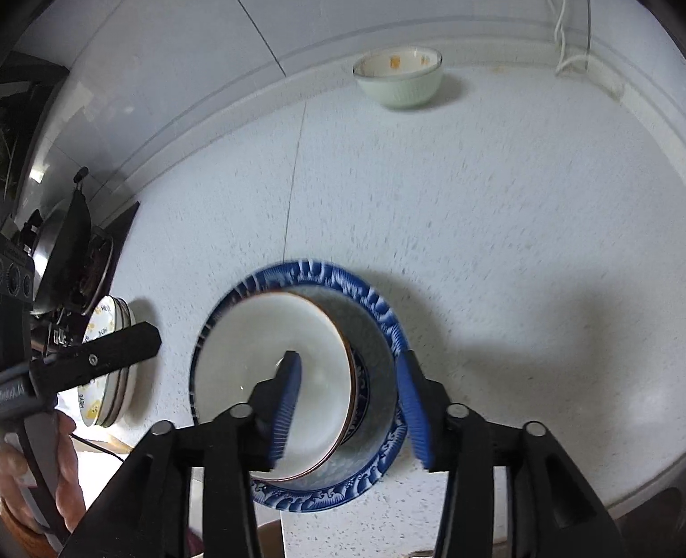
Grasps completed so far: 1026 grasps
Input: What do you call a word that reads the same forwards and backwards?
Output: A word that reads the same in both directions is called a palindrome.
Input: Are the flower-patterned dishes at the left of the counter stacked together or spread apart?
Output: They are stacked together.
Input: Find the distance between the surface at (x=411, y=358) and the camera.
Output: About 10.6 centimetres.
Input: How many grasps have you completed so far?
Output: I have completed 1026 grasps so far.
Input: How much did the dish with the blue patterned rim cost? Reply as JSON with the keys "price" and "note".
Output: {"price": null, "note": "The photo can't show what it cost, so I can't tell."}
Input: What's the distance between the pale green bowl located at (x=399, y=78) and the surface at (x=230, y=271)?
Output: About 27.6 centimetres.
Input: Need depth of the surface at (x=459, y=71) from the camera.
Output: About 30.7 centimetres.
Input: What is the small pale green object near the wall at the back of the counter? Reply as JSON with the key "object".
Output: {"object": "bowl"}
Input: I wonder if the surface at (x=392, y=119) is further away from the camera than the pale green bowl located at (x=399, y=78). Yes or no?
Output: Yes.
